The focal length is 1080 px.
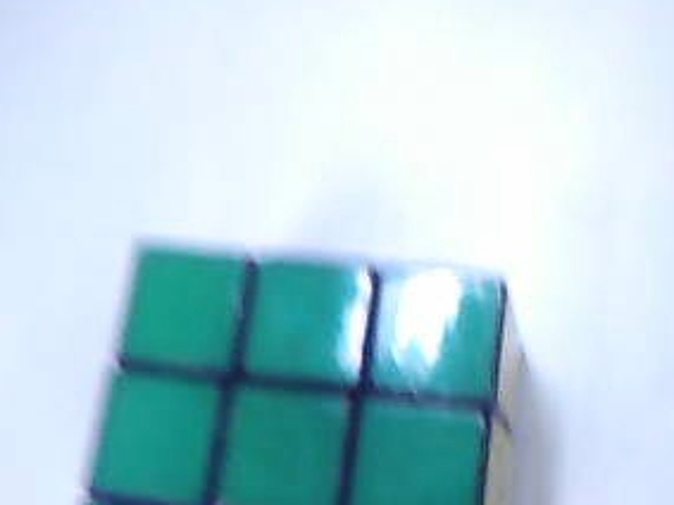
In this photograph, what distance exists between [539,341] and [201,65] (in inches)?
3.76

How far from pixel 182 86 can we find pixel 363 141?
4.4 cm

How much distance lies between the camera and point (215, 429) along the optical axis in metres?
0.156

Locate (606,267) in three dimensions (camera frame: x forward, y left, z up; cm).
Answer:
(20.8, -5.2, -0.3)

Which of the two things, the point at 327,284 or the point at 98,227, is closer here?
the point at 327,284

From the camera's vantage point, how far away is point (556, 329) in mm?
207

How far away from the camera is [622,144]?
213 millimetres

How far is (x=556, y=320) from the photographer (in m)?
0.207

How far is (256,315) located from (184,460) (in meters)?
0.023

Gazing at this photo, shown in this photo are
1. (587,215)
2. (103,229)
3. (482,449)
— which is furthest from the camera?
(103,229)

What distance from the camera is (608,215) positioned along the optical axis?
210mm

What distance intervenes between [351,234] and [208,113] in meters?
0.043

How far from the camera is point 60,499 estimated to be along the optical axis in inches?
8.61

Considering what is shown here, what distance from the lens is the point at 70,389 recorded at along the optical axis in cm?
22.4

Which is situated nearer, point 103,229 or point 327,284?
point 327,284

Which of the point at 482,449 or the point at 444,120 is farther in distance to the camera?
the point at 444,120

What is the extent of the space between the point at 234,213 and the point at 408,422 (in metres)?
0.088

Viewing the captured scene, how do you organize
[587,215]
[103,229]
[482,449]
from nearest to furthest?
1. [482,449]
2. [587,215]
3. [103,229]

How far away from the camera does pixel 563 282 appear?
8.21 inches

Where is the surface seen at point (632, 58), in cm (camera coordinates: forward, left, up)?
(21.8, -6.0, 3.9)

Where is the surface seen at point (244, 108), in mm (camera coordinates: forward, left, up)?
(233, 20, 31)

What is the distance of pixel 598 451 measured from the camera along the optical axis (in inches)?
7.84

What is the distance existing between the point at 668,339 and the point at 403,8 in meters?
0.089
